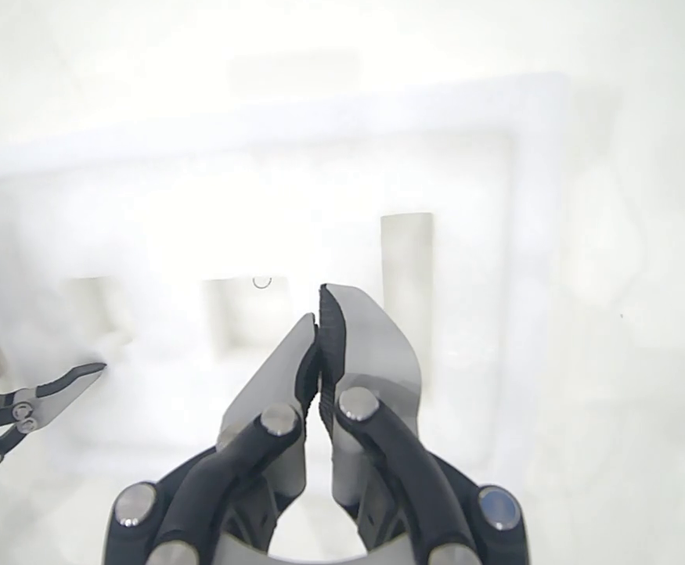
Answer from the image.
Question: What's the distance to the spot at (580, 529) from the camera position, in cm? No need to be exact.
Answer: about 24 cm

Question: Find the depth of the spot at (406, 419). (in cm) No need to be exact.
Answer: about 9 cm

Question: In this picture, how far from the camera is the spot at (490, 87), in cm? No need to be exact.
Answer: about 18 cm

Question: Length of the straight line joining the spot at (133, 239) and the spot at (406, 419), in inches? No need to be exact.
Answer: about 7 in

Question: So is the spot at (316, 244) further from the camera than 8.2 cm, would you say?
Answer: yes

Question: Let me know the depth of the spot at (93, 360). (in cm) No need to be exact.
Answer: about 22 cm

